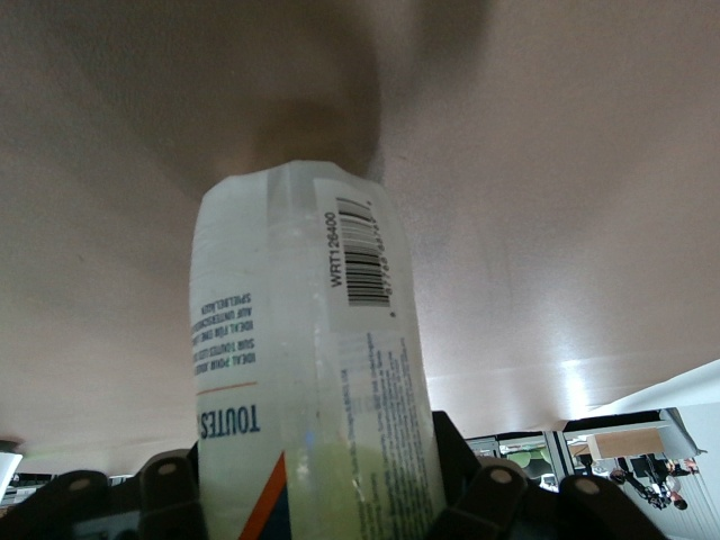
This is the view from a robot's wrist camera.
**How far does the point at (x=162, y=399) lie from the point of view of this shot?
1) 0.621 metres
2) 0.436 metres**
2

**I'd like to know the distance between the point at (x=296, y=281) and the point at (x=63, y=410).
1) 0.161 metres
2) 0.270 metres
3) 0.453 metres**
3

**Which is the more faraway one, the point at (x=485, y=156) or the point at (x=480, y=82)?
1) the point at (x=480, y=82)
2) the point at (x=485, y=156)**
2

**How far are the point at (x=480, y=82) and the point at (x=162, y=399) from each other?
1) 0.430 metres
2) 0.781 metres**
1

**distance from camera to the point at (x=388, y=34)?
1) 0.110 metres
2) 0.156 metres**
1

**How far into the scene is the point at (x=63, y=410), counting from the camera?
1) 0.213 metres
2) 0.435 metres
3) 0.104 metres**
2

**Guess how far the point at (x=296, y=281) is from the lens.
1) 0.054 metres
2) 0.026 metres
3) 0.223 metres
4) 0.109 metres**
4

